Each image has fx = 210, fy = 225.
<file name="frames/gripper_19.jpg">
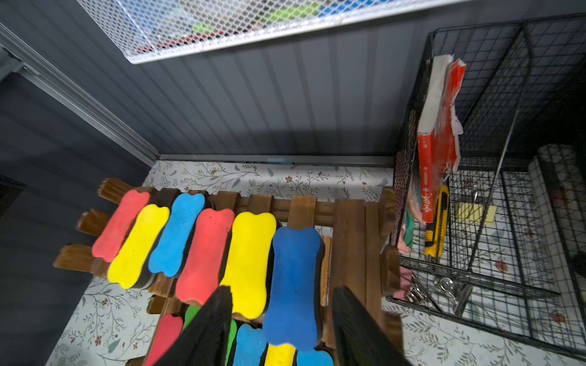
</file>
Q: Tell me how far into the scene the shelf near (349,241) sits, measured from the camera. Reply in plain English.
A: The depth is 6.4 inches.
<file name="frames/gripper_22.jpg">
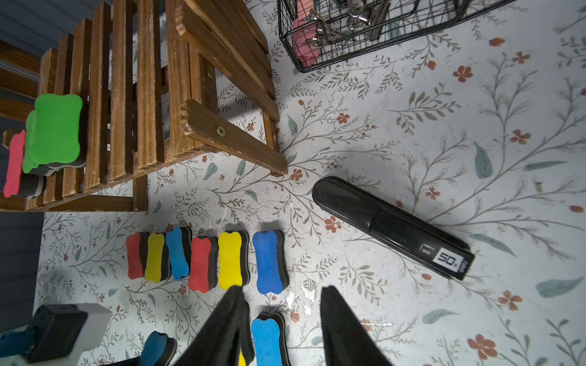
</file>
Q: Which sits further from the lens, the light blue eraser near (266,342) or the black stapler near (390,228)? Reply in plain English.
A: The light blue eraser lies farther out.
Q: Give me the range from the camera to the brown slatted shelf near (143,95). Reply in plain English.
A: About 7.5 inches from the camera.
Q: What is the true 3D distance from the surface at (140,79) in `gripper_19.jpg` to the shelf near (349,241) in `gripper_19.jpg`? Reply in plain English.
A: Just about 21.4 inches.
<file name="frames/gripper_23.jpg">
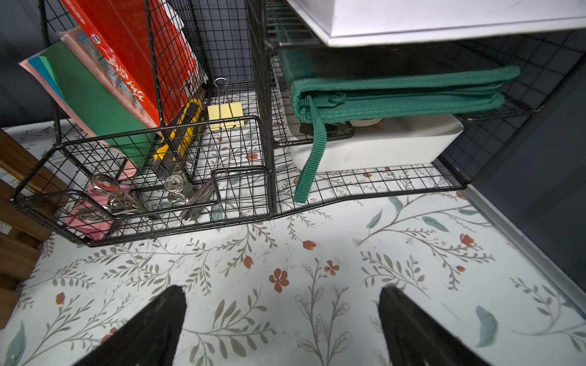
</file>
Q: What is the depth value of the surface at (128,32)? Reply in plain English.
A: 9.0 inches, roughly.
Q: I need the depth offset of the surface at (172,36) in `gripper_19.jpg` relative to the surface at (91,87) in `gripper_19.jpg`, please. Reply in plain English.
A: -11.9 inches.
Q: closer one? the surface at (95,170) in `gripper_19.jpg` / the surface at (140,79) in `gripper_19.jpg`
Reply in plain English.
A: I'd say the surface at (140,79) in `gripper_19.jpg`.
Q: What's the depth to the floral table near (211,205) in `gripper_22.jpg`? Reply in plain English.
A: The depth is 13.0 inches.
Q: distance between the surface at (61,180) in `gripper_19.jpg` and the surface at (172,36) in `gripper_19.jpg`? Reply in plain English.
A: 22.3 inches or so.
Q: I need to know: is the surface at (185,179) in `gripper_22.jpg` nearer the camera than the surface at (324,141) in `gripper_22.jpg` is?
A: no
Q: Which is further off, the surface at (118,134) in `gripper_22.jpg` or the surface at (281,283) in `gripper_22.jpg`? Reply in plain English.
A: Looks like the surface at (281,283) in `gripper_22.jpg`.
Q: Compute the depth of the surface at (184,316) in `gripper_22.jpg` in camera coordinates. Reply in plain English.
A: Around 12.6 inches.
